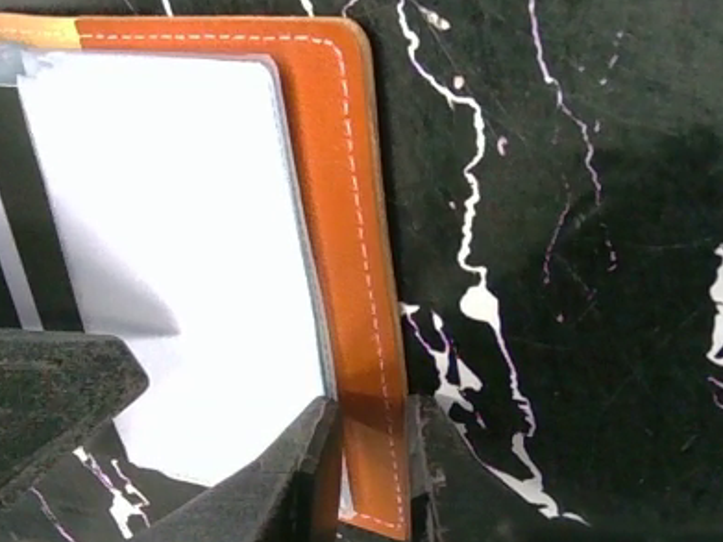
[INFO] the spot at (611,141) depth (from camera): 10.8 centimeters
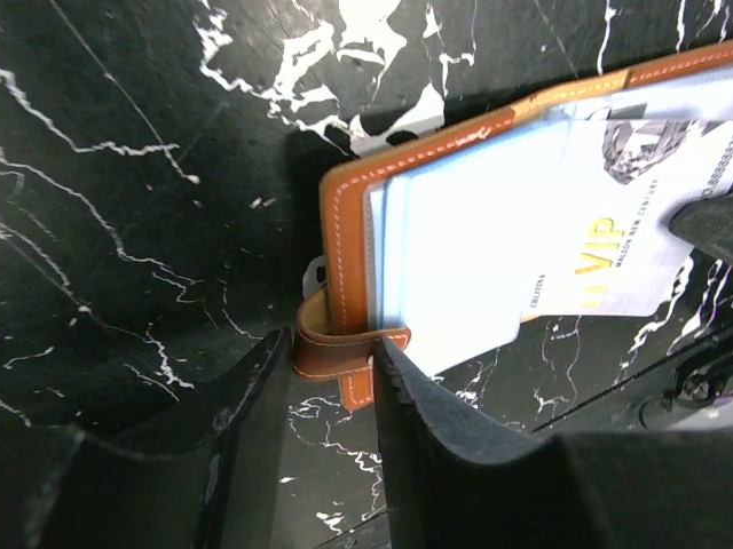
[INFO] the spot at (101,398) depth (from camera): 15.1 centimeters
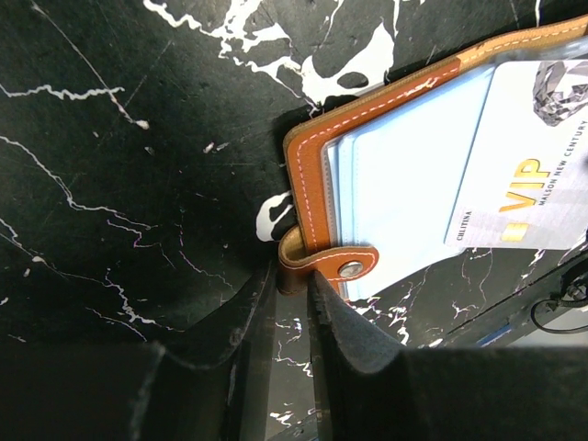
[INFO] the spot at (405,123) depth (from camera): 11.5 centimeters
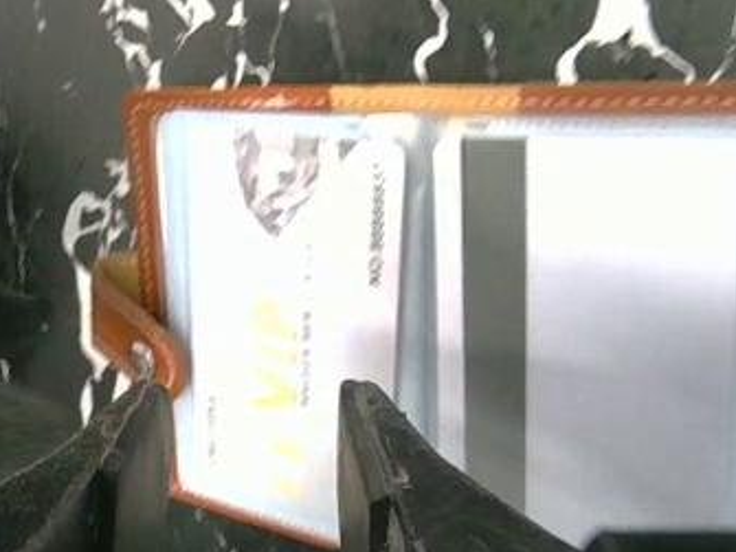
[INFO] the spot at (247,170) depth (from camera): 20.4 centimeters
